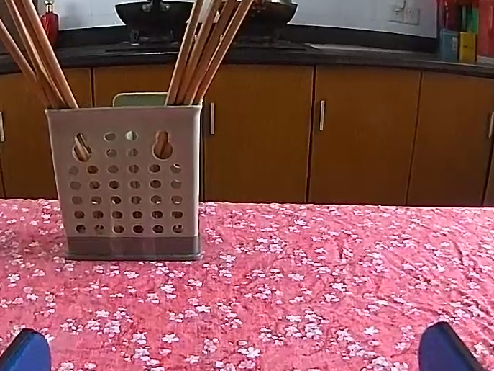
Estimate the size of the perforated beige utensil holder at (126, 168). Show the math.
Physical size ≈ 12.7 cm
Edge pixels: (57, 183), (199, 182)
Size in pixels = √((199 − 57)² + (183 − 182)²) = 142 px
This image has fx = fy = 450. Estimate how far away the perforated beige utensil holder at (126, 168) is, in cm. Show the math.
Depth = focal length × physical size / size in pixels = 450 × 12.7 / 142 = 40.2 cm
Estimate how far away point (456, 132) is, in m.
1.59
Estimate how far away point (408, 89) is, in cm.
151.2
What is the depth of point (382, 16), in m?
1.95
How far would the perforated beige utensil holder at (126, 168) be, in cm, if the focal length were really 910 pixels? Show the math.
Depth = focal length × physical size / size in pixels = 910 × 12.7 / 142 = 81.4 cm
